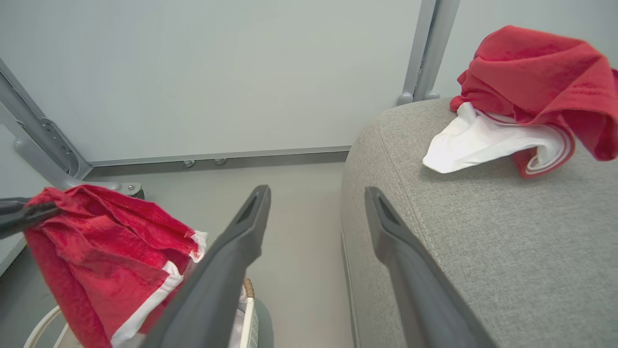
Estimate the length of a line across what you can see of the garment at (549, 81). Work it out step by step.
True size ≈ 7.1 cm
Endpoints: (535, 124), (564, 37)
Apparent size = √((564 - 535)² + (124 - 37)²) = 92 px
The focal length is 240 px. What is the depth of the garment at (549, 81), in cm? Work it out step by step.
Distance from the camera = focal length · true size / apparent size = 240 · 7.1 / 92 = 18.5 cm
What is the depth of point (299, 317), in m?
0.449
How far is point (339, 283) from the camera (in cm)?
49.2
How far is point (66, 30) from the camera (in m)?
0.472
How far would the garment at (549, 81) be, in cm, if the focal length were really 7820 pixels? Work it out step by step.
Distance from the camera = focal length · true size / apparent size = 7820 · 7.1 / 92 = 603.5 cm
